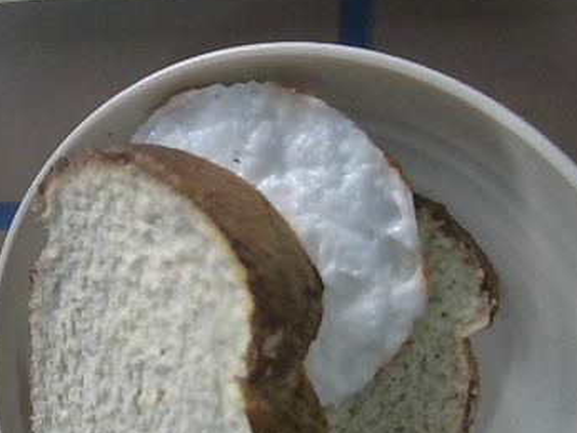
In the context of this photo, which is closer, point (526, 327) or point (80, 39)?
point (526, 327)

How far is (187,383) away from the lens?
16.4 cm

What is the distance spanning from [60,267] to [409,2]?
0.375 ft

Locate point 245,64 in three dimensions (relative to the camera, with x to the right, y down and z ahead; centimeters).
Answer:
(-1.1, -3.8, 20.0)

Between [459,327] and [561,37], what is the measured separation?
7.4cm

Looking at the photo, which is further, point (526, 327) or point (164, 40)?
point (164, 40)

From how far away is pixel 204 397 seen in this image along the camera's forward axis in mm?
160

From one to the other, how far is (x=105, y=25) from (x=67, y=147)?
0.157ft

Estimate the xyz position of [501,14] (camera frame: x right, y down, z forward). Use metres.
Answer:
(0.052, -0.050, 0.204)

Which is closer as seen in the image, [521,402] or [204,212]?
[204,212]

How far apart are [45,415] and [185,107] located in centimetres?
9.6

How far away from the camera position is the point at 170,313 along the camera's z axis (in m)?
0.169

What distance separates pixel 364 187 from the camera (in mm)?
195

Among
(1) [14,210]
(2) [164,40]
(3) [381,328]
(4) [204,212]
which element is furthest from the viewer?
(1) [14,210]

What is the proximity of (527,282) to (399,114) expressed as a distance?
0.173 ft

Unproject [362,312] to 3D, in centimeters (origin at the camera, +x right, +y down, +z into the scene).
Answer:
(1.9, 2.4, 19.6)

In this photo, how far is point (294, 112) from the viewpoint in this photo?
0.658ft

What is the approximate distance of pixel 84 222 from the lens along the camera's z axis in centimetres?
18.9

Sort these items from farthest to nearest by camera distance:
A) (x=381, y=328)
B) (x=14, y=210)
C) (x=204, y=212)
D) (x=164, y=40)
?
(x=14, y=210) > (x=164, y=40) > (x=381, y=328) > (x=204, y=212)

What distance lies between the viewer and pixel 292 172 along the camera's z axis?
20.1cm

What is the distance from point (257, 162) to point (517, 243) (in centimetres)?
6.8

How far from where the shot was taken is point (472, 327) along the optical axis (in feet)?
0.639

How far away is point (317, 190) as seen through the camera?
0.198 meters
